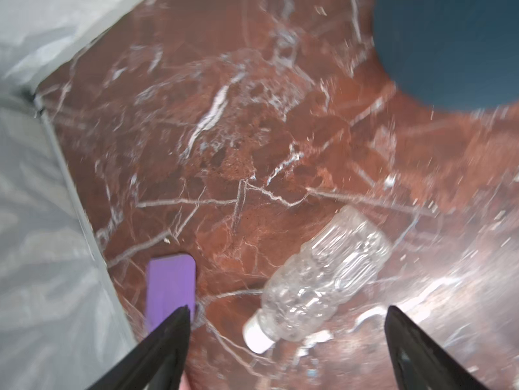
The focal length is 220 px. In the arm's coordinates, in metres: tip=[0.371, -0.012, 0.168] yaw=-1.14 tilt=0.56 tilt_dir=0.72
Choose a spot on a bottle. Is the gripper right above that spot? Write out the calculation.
Bottle: at (341, 259)
Going straight down, the gripper lands at: (307, 262)
Error right in the picture ≈ 0.029 m
Error up in the picture ≈ 0.003 m
Picture right, in the arm's axes = (cos(yaw), sin(yaw)) = (cos(-1.14), sin(-1.14)) = (0.418, -0.909)
Picture up, in the arm's axes = (-sin(yaw), cos(yaw)) = (0.909, 0.418)
Move = error right × picture right + error up × picture up = 0.029 × (0.418, -0.909) + 0.003 × (0.909, 0.418) = (0.015, -0.025) m
Target = tip + move = (0.371, -0.012) + (0.015, -0.025) = (0.386, -0.037) m
Distance to move = √(0.015² + (-0.025)²) = 0.029 m
Lined up (within 0.02 m)? 0.029 ≥ 0.02, so no
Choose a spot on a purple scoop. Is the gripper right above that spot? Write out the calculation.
Purple scoop: at (170, 274)
Going straight down, the gripper lands at: (307, 262)
Error right in the picture ≈ -0.171 m
Error up in the picture ≈ -0.028 m
Picture right, in the arm's axes = (cos(yaw), sin(yaw)) = (cos(-1.14), sin(-1.14)) = (0.418, -0.909)
Picture up, in the arm's axes = (-sin(yaw), cos(yaw)) = (0.909, 0.418)
Move = error right × picture right + error up × picture up = -0.171 × (0.418, -0.909) + (-0.028) × (0.909, 0.418) = (-0.097, 0.144) m
Target = tip + move = (0.371, -0.012) + (-0.097, 0.144) = (0.274, 0.132) m
Distance to move = √((-0.097)² + 0.144²) = 0.174 m
Lined up (within 0.02 m)? 0.174 ≥ 0.02, so no
